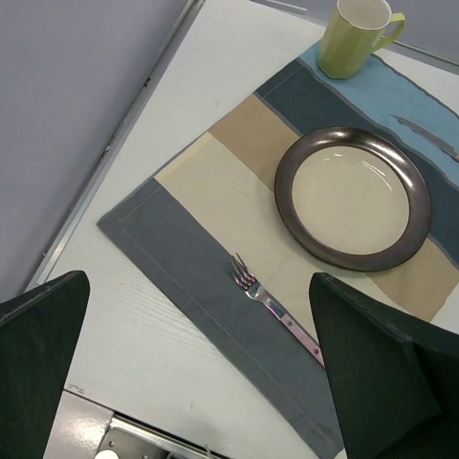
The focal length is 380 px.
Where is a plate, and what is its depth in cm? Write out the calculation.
Location: (352, 196)
Edge pixels: (277, 173), (429, 224)
Span in the image = sqrt((429 - 277)**2 + (224 - 173)**2) = 160 px
Actual span ~ 21.9 cm
Depth = focal length * actual span / span in the image = 380 * 21.9 / 160 = 52.0 cm
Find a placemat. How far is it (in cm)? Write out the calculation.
Location: (205, 209)
Edge pixels: (230, 112), (429, 319)
Span in the image = sqrt((429 - 230)**2 + (319 - 112)**2) = 287 px
Actual span ~ 40.2 cm
Depth = focal length * actual span / span in the image = 380 * 40.2 / 287 = 53.2 cm
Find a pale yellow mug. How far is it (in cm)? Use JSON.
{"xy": [358, 24], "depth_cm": 55.9}
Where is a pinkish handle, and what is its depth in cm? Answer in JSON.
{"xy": [298, 332], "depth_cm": 46.3}
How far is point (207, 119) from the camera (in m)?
0.572
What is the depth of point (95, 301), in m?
0.464
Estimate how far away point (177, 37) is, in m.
0.636
